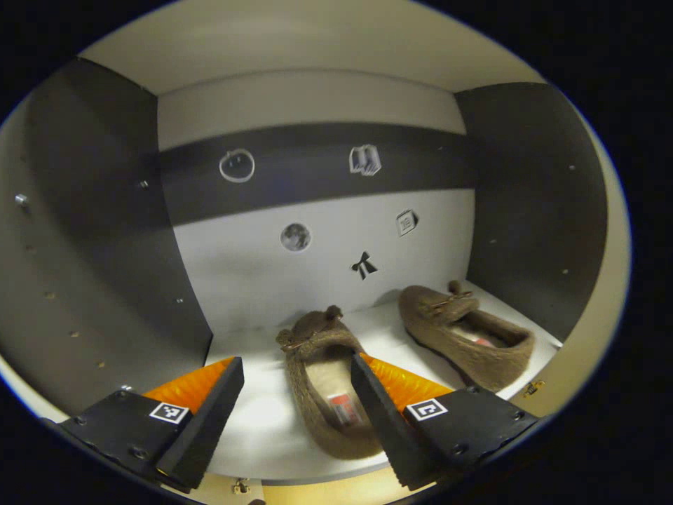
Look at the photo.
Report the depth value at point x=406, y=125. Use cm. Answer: Depth: 26.6 centimeters.
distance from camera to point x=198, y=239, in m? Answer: Point x=198, y=239 sits about 0.249 meters away.
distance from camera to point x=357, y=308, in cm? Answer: Point x=357, y=308 sits about 35.7 centimeters away.
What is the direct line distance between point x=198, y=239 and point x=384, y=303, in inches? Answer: Roughly 12.2 inches.
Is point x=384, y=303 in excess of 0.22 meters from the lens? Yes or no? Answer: yes
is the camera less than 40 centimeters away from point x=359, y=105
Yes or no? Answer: yes
